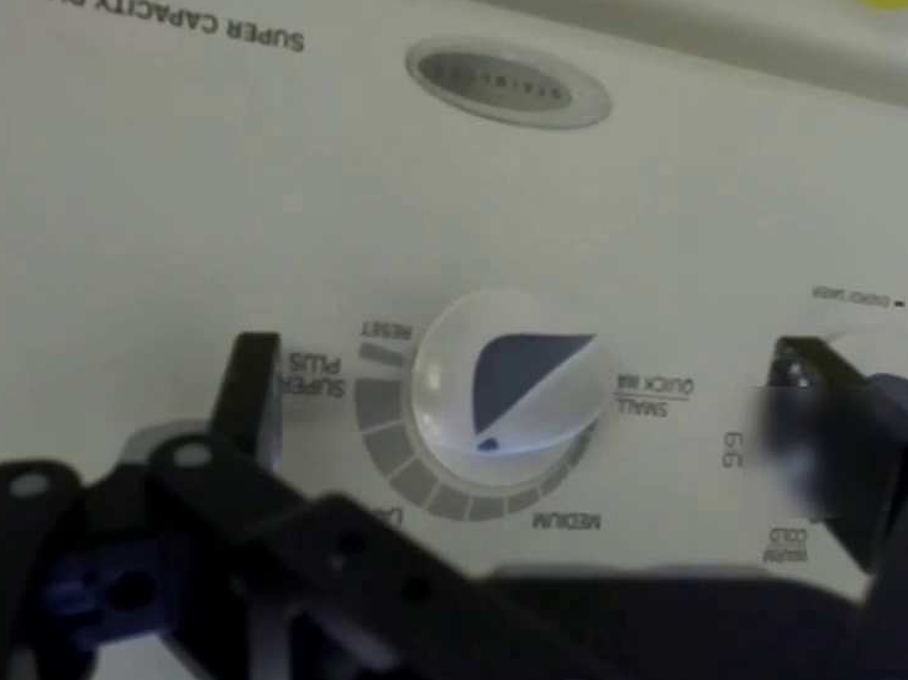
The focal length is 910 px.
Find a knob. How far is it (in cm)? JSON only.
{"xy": [509, 391], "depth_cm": 16.1}
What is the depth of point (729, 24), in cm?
23.7
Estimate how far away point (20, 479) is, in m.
0.106
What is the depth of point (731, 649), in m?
0.085
